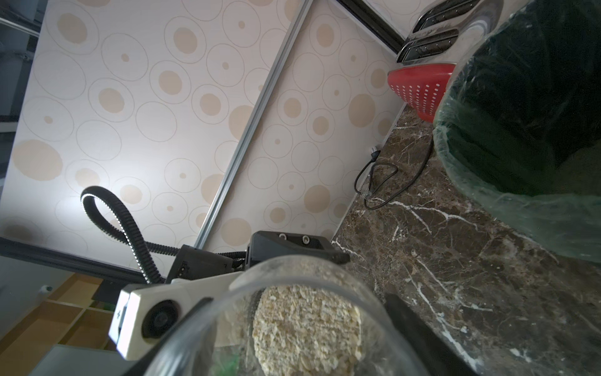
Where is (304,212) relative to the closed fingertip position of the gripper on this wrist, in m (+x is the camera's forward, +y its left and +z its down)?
(0.698, -0.018, 0.039)

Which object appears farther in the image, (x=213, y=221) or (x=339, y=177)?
(x=339, y=177)

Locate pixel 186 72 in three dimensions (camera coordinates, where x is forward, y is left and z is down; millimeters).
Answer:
(580, 312, -294)

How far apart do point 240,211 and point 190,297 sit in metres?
0.607

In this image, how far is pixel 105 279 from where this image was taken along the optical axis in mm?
691

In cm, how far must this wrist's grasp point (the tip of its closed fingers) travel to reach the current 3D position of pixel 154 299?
9.3

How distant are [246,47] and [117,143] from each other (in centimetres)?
44.1

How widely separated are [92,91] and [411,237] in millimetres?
866

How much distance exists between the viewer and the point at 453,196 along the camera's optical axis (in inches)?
17.48

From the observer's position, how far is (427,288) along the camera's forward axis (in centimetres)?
42.2

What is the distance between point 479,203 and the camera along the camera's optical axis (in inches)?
6.72

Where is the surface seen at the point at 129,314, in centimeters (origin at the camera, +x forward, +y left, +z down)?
(11.9, 9.7, 6.7)

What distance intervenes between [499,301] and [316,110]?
0.606 m

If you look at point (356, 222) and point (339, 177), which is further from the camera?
point (339, 177)

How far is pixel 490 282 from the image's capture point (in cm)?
34.0

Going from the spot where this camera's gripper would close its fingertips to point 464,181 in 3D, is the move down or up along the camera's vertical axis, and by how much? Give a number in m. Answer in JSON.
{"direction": "up", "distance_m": 0.055}

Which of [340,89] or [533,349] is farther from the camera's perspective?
[340,89]

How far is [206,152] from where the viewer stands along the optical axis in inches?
25.64

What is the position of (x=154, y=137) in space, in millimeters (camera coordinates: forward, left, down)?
(602, 415, -131)

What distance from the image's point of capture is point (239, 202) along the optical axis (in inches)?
28.59

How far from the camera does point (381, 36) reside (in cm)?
66.6

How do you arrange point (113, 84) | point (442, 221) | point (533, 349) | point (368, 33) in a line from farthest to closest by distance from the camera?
1. point (368, 33)
2. point (113, 84)
3. point (442, 221)
4. point (533, 349)

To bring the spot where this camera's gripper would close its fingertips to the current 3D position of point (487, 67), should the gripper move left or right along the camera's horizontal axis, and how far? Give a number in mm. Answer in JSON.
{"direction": "right", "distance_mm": 205}

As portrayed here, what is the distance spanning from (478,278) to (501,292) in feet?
0.111

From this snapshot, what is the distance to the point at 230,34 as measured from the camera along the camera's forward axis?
585mm

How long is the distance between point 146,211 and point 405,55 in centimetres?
80.7

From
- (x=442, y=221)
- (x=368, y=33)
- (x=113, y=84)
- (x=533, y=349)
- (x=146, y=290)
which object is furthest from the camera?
(x=368, y=33)
